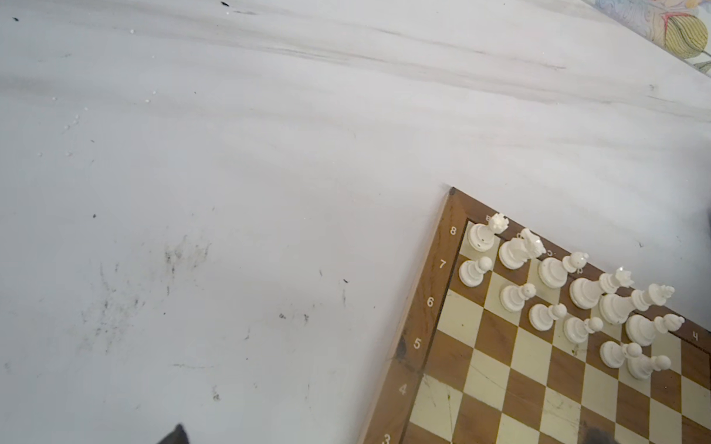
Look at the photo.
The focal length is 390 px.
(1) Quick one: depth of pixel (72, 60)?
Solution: 26.4 centimeters
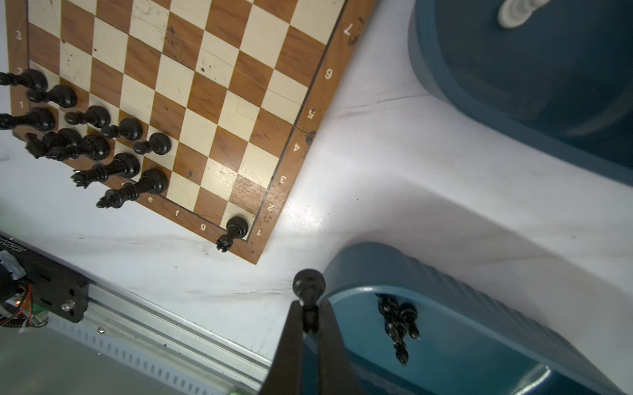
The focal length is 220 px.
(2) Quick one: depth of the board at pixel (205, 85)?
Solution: 15.5 centimeters
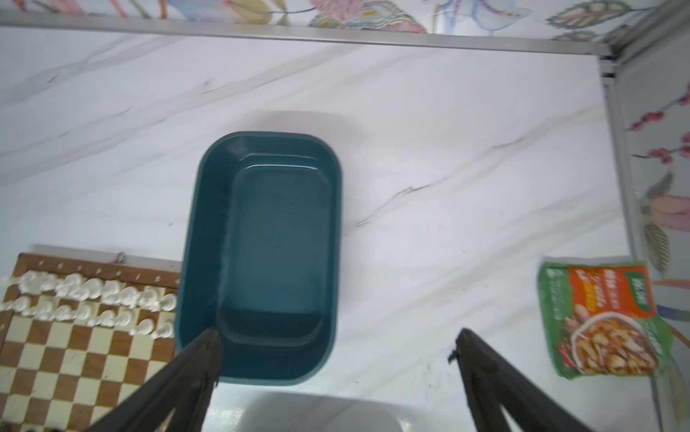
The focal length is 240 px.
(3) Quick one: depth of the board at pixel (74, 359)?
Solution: 28.3 centimeters
